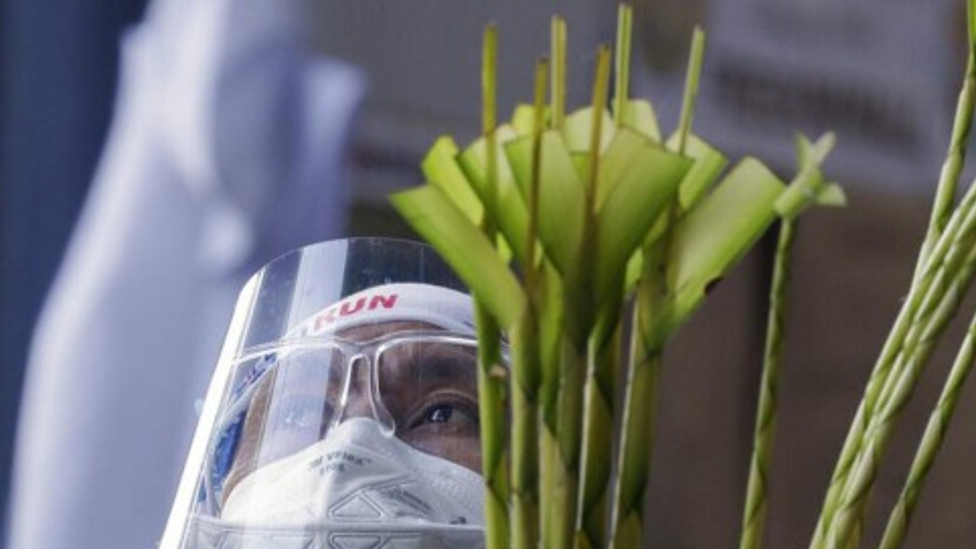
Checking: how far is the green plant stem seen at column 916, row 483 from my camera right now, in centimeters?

103.3 centimeters.

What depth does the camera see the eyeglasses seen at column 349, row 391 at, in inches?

46.0 inches.

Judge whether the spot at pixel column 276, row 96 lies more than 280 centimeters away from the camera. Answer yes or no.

No.

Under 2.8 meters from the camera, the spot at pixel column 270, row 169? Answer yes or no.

Yes.

